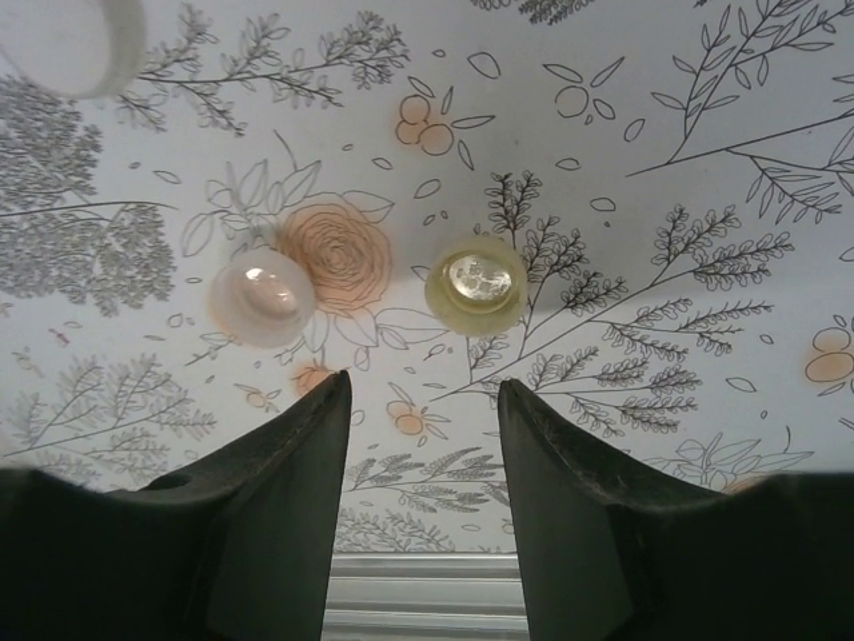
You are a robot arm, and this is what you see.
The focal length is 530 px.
if the fingers only open to 0.02 meters, is the yellowish cap seen at (477, 283) narrow enough for them? True or false?
Answer:
false
To bring the yellowish cap seen at (477, 283) to the pale cap seen at (263, 299), should the robot move it toward the left or the right side of the image?
Answer:
left
